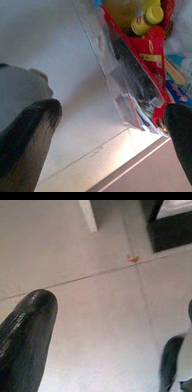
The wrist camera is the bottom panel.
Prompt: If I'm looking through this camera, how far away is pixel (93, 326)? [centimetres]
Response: 52.5 cm

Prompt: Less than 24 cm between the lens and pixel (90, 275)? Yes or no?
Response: No

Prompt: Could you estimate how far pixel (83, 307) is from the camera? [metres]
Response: 0.529 m

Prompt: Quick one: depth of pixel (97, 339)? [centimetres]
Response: 52.3 cm

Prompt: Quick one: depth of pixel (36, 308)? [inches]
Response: 3.3 in

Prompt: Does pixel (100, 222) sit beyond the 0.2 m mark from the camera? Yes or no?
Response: Yes

